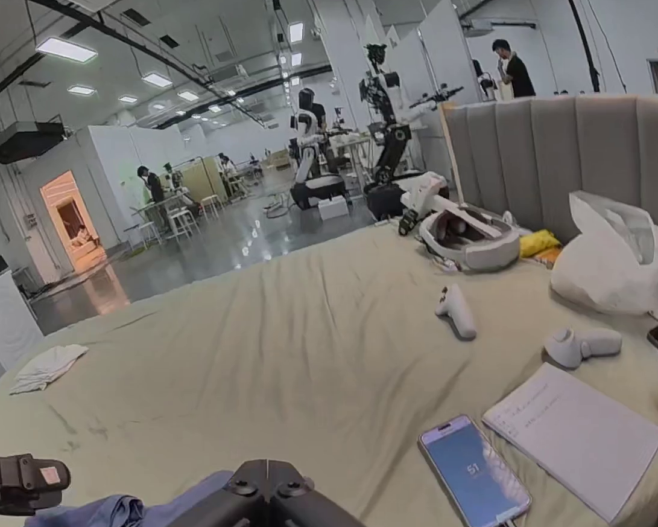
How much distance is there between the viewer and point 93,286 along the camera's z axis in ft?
14.612

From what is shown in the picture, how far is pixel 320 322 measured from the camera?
2.301 ft

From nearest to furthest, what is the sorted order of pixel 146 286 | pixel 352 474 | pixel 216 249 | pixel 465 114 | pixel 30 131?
1. pixel 352 474
2. pixel 465 114
3. pixel 146 286
4. pixel 216 249
5. pixel 30 131

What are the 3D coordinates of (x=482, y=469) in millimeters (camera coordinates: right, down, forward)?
(177, 213, 306)

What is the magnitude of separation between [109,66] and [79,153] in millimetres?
2052

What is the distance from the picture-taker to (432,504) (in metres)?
0.288

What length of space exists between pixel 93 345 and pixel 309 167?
3.855 meters

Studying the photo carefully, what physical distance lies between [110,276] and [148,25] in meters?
5.956

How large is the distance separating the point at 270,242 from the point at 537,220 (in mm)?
3012

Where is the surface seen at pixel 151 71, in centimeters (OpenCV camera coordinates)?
(-364.4, -441.3, 618.1)

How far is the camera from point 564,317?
51.3 centimetres

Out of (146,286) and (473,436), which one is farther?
(146,286)

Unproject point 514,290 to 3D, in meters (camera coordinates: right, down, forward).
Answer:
(0.373, 0.041, 0.631)

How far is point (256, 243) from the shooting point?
371.4cm

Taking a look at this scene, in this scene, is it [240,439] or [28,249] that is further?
[28,249]

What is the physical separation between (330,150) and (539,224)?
12.417ft

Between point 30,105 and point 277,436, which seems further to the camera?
point 30,105

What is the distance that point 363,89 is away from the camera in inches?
106.90

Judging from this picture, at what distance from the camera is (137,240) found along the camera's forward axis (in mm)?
6310

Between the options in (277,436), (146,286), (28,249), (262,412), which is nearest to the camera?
(277,436)

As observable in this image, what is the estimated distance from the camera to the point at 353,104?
19.118ft

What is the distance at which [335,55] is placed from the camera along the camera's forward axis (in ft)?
18.308

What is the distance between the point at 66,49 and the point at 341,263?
4.972m
